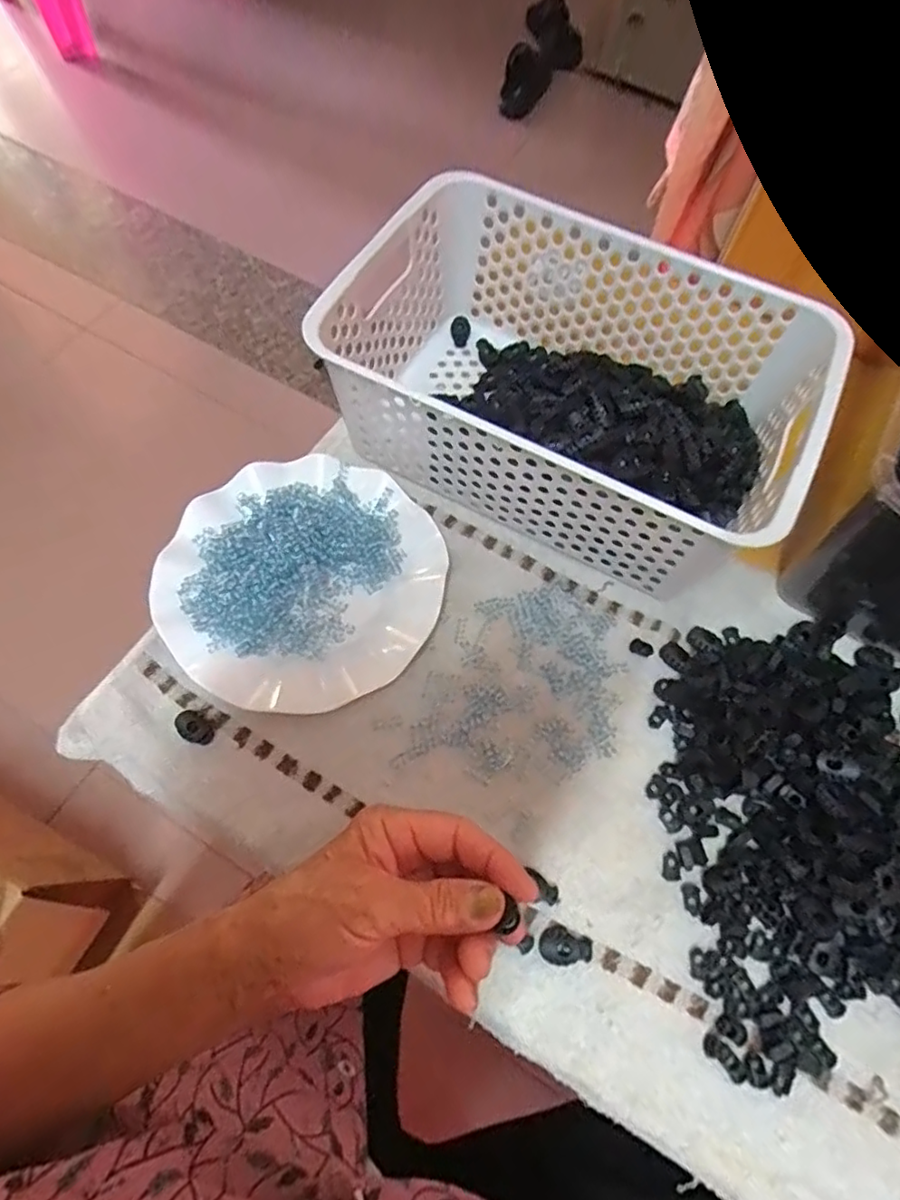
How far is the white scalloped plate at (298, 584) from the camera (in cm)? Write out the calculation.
Edges: (149, 584), (445, 584)
Actual size ≈ 20.0 cm
Apparent size = 445 - 149 = 296 px
Focal length ≈ 600 px
Distance = focal length × actual size / apparent size = 600 × 20.0 / 296 = 40.5 cm
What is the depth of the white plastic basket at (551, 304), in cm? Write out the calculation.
Edges: (314, 300), (809, 489)
Actual size ≈ 37.6 cm
Apparent size = √((809 - 314)² + (489 - 300)²) = 530 px
Distance = focal length × actual size / apparent size = 600 × 37.6 / 530 = 42.6 cm
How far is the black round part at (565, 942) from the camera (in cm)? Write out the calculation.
Edges: (537, 944), (592, 944)
Actual size ≈ 3.1 cm
Apparent size = 592 - 537 = 55 px
Distance = focal length × actual size / apparent size = 600 × 3.1 / 55 = 33.8 cm
